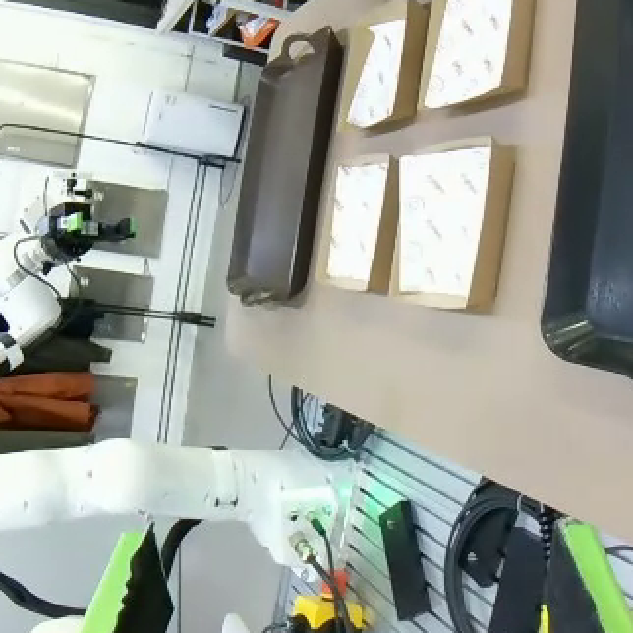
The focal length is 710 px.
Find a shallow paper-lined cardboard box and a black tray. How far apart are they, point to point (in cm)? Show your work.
Shallow paper-lined cardboard box: at (488, 209), depth ≈ 57.6 cm
Black tray: at (295, 97), depth ≈ 105.3 cm
Gap in the image plane ≈ 32.8 cm
Depth gap = 105.3 - 57.6 = 47.7 cm
Total distance = √(gap in the image plane² + depth gap²) = √(32.8² + 47.7²) = 57.9 cm
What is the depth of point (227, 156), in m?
4.290
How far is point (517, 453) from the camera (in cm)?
54.2
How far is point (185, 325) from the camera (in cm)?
438.1
